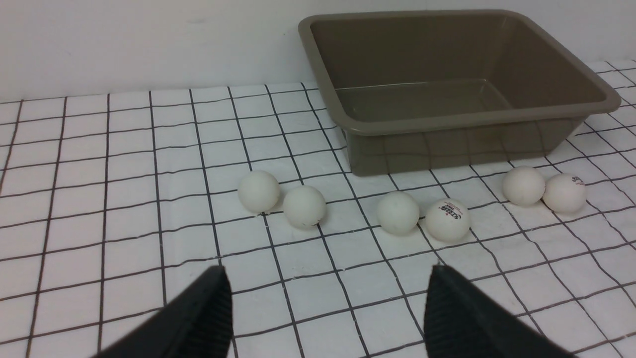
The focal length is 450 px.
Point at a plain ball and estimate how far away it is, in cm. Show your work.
Position in the image: (398, 208)
Edges: (382, 198), (412, 228)
Span in pixels = √((412 − 382)² + (228 − 198)²) = 42 px
True span ≈ 3.9 cm
Depth = focal length × true span / span in pixels = 450 × 3.9 / 42 = 41.8 cm
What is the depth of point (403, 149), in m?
0.456
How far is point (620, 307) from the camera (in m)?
0.395
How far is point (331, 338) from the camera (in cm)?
35.4
